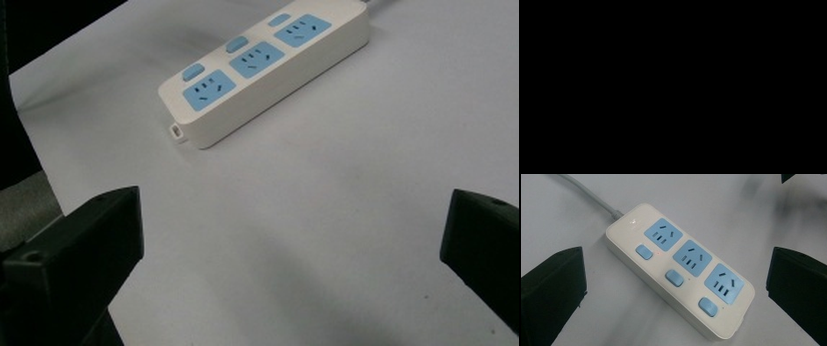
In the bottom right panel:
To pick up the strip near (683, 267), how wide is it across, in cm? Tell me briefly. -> Just about 7.4cm.
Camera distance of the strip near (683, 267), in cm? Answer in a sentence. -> The strip near (683, 267) sits about 20.1cm away.
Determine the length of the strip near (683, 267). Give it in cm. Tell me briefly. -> Roughly 16.7cm.
